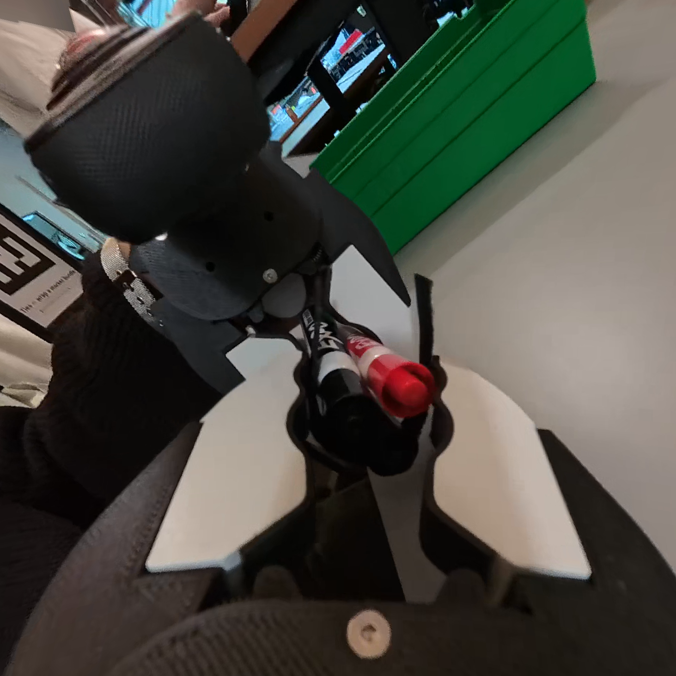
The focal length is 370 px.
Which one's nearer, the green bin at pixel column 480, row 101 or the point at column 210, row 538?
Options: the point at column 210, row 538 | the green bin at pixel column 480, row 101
the point at column 210, row 538
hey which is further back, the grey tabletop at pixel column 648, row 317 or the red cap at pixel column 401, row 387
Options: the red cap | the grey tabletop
the grey tabletop
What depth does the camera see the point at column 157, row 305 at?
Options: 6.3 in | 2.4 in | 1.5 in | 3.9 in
6.3 in
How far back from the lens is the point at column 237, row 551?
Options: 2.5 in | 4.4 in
2.5 in
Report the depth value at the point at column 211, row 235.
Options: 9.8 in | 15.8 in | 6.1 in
6.1 in
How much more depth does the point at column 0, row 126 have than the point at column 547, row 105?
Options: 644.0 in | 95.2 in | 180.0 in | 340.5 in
180.0 in
